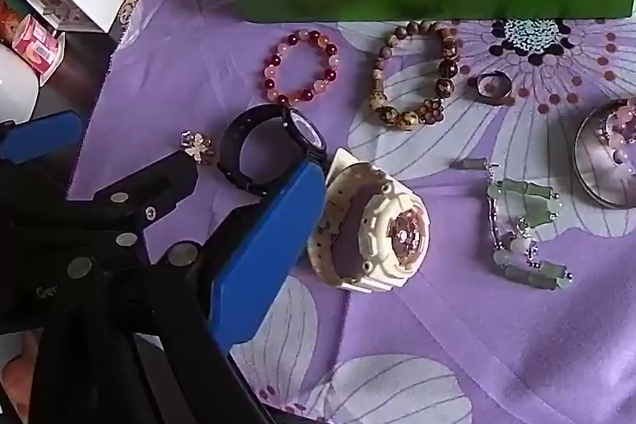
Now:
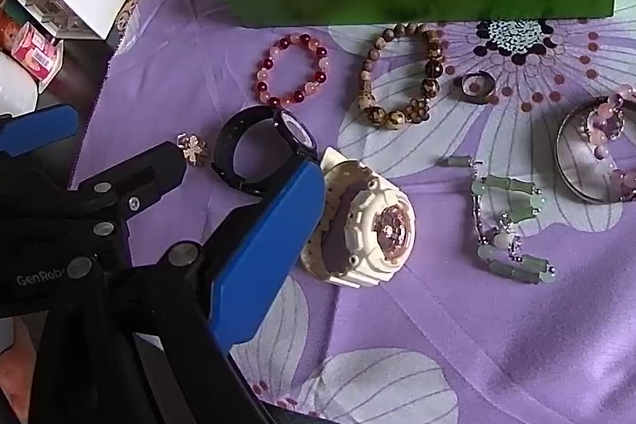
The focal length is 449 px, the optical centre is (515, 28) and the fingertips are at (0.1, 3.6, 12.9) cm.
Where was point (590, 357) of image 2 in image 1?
[606, 364]
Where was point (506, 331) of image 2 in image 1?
[520, 337]
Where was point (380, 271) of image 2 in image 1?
[393, 277]
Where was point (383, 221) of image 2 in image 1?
[397, 226]
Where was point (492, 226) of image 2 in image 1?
[508, 231]
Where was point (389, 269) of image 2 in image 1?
[403, 274]
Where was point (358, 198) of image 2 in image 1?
[372, 202]
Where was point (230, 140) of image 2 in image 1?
[236, 140]
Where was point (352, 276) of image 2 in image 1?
[365, 282]
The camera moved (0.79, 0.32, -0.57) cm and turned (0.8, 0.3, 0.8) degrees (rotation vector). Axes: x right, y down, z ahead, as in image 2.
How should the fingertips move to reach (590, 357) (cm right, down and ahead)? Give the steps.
Match in image 1: (606, 364)
Lens distortion: too large to triangulate
Estimated depth ≈ 16.2 cm
Right of the camera ≈ 3.4 cm
Down from the camera ≈ 15.0 cm
From the fingertips = (right, down, depth) - fingertips = (3.4, 15.0, 16.2) - (0.1, 3.6, 12.9) = (3.3, 11.4, 3.3) cm
Is that point where the fingertips would close? no
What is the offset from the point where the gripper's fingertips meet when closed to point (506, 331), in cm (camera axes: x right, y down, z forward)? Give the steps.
Match in image 1: (520, 337)
Lens distortion: too large to triangulate
Estimated depth ≈ 17.6 cm
Right of the camera ≈ -0.4 cm
Down from the camera ≈ 14.2 cm
From the fingertips = (right, down, depth) - fingertips = (-0.4, 14.2, 17.6) - (0.1, 3.6, 12.9) = (-0.5, 10.6, 4.7) cm
Is that point where the fingertips would close? no
